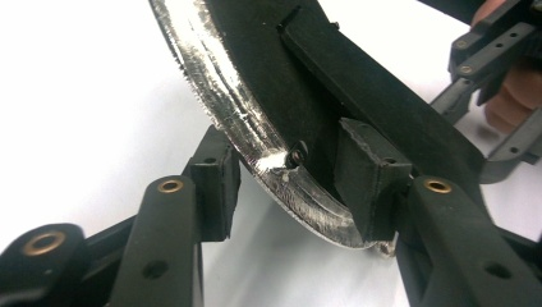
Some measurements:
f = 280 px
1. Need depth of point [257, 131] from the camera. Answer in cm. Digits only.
8.7
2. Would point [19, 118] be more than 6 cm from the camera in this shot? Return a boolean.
true
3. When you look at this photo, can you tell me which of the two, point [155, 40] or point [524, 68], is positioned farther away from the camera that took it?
point [155, 40]
